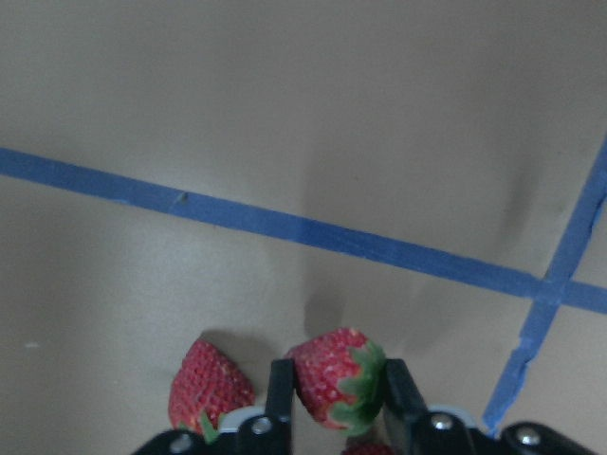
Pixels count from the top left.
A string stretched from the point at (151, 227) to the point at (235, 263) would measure three centimetres.
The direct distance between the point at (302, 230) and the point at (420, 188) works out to four centimetres.
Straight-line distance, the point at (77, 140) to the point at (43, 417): twelve centimetres.
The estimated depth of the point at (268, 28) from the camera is fourteen centimetres.
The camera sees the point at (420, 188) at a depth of fifteen centimetres.
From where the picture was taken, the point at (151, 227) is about sixteen centimetres away.
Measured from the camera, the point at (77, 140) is fifteen centimetres away.
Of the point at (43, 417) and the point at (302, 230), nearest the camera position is the point at (302, 230).
